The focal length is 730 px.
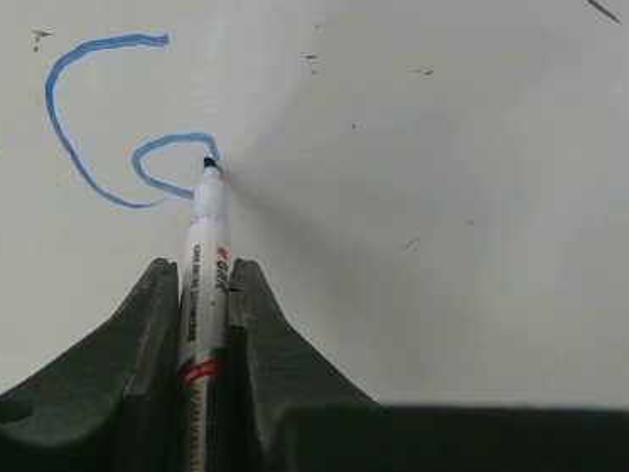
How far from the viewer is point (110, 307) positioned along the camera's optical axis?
0.227 meters

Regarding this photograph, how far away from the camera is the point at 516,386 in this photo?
0.713ft

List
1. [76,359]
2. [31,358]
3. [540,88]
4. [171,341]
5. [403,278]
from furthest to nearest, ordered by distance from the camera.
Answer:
[31,358] → [403,278] → [540,88] → [171,341] → [76,359]

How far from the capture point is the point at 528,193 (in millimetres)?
182

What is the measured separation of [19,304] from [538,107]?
17.0 centimetres

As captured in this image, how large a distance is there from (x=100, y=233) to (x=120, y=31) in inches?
2.53

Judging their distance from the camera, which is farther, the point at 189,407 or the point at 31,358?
the point at 31,358

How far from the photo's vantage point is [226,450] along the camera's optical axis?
3.93 inches

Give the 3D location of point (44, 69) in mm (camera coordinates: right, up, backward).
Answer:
(-71, 44, -183)

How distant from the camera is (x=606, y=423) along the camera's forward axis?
1.45 inches

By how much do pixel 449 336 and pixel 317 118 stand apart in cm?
7.5

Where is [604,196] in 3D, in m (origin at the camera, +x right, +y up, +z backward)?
(0.068, 0.010, -0.180)

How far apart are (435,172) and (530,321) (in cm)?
5.2

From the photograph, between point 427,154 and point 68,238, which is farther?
point 68,238

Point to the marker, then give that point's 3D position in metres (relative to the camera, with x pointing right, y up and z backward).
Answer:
[201, 297], at (-0.020, -0.010, -0.124)

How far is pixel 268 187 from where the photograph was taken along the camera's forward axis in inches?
7.58

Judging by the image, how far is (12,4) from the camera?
0.173 m

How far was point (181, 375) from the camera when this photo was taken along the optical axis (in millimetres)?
109
